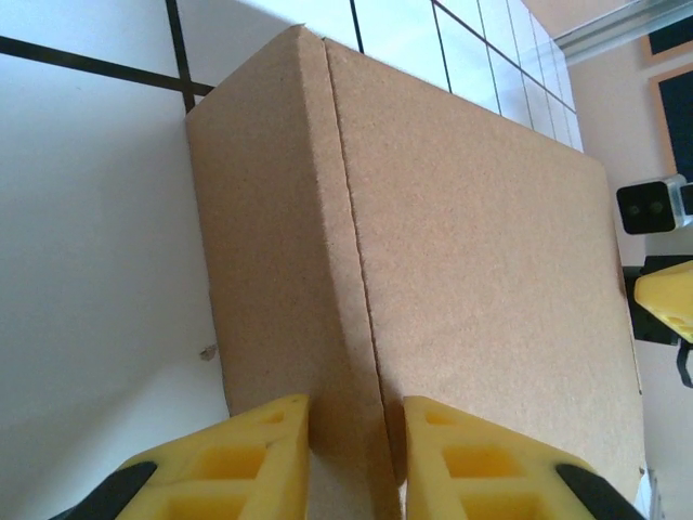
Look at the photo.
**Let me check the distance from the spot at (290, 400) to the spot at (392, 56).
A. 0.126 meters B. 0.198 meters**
B

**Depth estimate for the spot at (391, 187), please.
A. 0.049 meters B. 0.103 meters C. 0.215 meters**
B

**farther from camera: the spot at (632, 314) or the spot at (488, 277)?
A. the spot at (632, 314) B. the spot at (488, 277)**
A

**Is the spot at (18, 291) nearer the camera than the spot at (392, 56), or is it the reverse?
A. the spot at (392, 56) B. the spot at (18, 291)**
B

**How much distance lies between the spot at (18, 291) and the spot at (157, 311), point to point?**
0.029 meters

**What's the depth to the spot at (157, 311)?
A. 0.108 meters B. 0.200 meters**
A

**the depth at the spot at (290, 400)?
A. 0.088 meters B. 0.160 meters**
A

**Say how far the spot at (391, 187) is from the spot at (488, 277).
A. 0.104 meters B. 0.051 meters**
B

